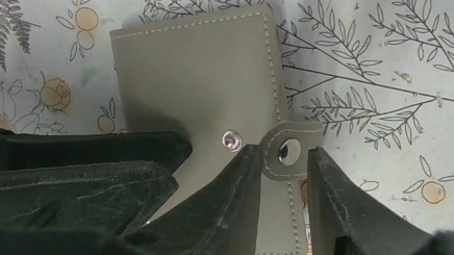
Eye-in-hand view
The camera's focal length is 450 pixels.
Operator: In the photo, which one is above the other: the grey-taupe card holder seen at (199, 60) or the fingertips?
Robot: the grey-taupe card holder seen at (199, 60)
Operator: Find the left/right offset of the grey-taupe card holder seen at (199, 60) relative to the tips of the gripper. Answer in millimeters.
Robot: left by 35
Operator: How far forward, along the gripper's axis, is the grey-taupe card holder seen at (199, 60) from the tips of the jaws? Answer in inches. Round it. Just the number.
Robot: 2
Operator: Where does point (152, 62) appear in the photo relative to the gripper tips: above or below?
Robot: above
